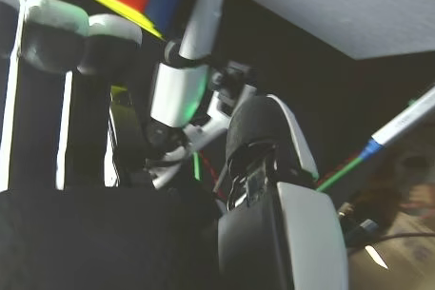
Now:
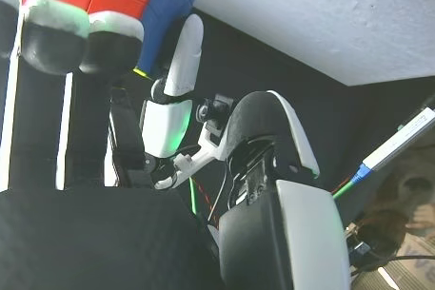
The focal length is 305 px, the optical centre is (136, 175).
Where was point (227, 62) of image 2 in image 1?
[232, 31]
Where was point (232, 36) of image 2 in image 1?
[239, 3]
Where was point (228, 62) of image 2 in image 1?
[234, 31]
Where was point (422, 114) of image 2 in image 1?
out of view
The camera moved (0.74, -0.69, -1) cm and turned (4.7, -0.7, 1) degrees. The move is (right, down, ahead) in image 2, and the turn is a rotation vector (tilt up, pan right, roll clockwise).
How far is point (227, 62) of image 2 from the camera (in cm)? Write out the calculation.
In image 1: (232, 31)
Lens distortion: small
With the camera's turn undone = (232, 31) rotated by (-4.7, 0.7, -1) degrees = (230, 58)
Shift in y = 58 - 62 = -4 px, too small to triangulate
Depth: about 71.5 cm
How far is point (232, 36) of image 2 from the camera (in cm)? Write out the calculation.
In image 1: (239, 3)
Lens distortion: small
With the camera's turn undone = (239, 3) rotated by (-4.7, 0.7, -1) degrees = (236, 32)
Shift in x = 236 - 232 = 4 px, too small to triangulate
Depth: about 69.6 cm
